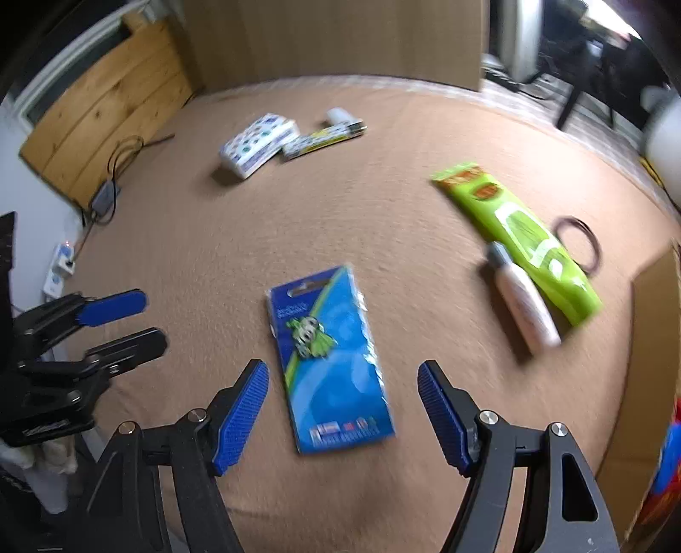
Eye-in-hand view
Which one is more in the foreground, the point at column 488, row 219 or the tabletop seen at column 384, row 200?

point at column 488, row 219

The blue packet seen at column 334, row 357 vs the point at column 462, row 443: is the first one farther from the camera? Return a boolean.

True

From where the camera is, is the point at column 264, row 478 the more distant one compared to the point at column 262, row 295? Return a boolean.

False

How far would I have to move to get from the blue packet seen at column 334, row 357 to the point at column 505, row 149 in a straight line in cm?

25.0

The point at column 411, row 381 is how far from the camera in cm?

14.6

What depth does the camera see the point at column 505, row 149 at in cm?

19.5

